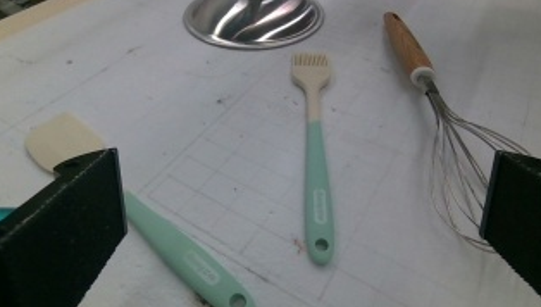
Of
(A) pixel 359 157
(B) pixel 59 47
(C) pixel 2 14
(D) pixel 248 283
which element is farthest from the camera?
(C) pixel 2 14

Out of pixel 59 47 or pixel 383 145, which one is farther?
pixel 59 47

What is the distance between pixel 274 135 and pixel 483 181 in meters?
0.139

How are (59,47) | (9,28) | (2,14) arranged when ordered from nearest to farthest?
(59,47) < (9,28) < (2,14)

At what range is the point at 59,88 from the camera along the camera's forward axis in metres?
0.306

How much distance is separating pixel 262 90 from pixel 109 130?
121 mm

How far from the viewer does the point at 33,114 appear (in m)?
0.283

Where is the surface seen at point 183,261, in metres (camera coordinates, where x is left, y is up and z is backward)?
(0.045, -0.056, -0.195)

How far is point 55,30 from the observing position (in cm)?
37.5

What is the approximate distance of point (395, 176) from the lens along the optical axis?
0.242m

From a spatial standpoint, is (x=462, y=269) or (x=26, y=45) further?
(x=26, y=45)

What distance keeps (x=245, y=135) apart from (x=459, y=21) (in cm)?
27.5

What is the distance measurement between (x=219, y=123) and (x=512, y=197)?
0.215m

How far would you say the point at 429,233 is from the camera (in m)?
0.213

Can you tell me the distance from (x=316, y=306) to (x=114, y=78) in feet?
0.810

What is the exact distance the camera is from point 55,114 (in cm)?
28.4

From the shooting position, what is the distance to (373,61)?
335mm

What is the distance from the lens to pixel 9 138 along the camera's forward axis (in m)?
0.265

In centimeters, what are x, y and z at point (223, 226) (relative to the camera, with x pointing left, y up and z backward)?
(2.7, -4.2, -21.6)

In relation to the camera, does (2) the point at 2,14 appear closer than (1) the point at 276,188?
No

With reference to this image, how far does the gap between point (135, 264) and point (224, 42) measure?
0.224 m

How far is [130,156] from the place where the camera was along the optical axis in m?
0.254

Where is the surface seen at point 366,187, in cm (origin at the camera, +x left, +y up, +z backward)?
(-6.0, -2.1, -23.6)
